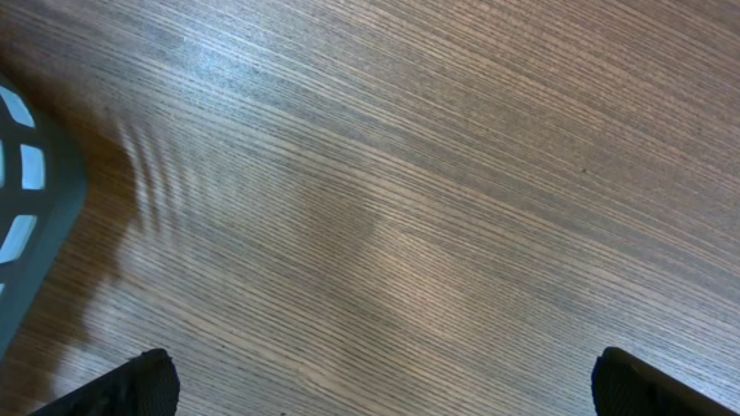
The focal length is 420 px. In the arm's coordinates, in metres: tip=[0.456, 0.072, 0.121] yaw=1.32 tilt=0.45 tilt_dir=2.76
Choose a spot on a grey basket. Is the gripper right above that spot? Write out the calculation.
Grey basket: at (27, 166)
Spot straight below the gripper: (369, 284)
Offset right in the image: about -0.136 m
Offset up in the image: about 0.055 m
Image right, in the arm's axes = (cos(yaw), sin(yaw)) = (cos(1.32), sin(1.32)) = (0.248, 0.969)
Image up, in the arm's axes = (-sin(yaw), cos(yaw)) = (-0.969, 0.248)
Move = offset right * image right + offset up * image up = -0.136 * (0.248, 0.969) + 0.055 * (-0.969, 0.248) = (-0.087, -0.118) m
Target = tip + move = (0.456, 0.072) + (-0.087, -0.118) = (0.369, -0.046) m
Distance to move = sqrt((-0.087)^2 + (-0.118)^2) = 0.147 m
Lined up (within 0.02 m)? 0.147 >= 0.02, so no
